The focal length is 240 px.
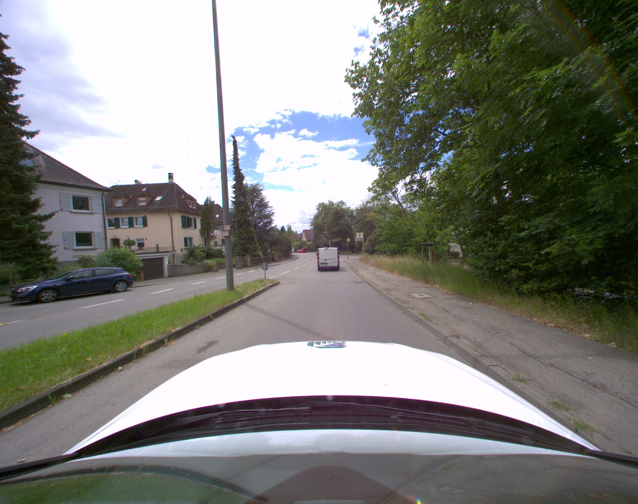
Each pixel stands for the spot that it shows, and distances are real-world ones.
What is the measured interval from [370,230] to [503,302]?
31.9 m

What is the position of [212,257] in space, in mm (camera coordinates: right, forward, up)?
(-16972, 36419, -1094)

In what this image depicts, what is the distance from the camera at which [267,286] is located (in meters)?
10.5

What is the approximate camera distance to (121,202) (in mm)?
31263

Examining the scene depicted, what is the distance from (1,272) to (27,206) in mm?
4259

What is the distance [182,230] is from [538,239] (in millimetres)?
35197

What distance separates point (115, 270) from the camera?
13207mm

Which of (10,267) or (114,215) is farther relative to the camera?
(114,215)

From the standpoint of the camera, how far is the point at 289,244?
4730 cm

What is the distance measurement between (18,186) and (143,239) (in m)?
17.8

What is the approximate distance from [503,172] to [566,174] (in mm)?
1209

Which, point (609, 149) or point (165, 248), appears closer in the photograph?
point (609, 149)

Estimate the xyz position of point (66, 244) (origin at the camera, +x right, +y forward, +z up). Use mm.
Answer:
(-19083, 17742, 483)

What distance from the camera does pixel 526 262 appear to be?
5090mm

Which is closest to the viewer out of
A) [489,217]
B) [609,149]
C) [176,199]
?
[609,149]

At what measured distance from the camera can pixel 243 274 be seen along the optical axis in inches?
782

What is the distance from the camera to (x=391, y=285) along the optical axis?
30.9ft

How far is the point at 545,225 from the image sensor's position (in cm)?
458

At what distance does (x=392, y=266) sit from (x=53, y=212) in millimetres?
24053

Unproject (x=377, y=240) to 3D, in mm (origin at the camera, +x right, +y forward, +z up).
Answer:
(6427, 28289, 1167)

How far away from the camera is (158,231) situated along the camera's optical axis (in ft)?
100

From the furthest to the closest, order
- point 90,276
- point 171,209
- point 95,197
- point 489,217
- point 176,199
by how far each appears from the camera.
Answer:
point 176,199 > point 171,209 > point 95,197 > point 90,276 > point 489,217

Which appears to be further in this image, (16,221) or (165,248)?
(165,248)
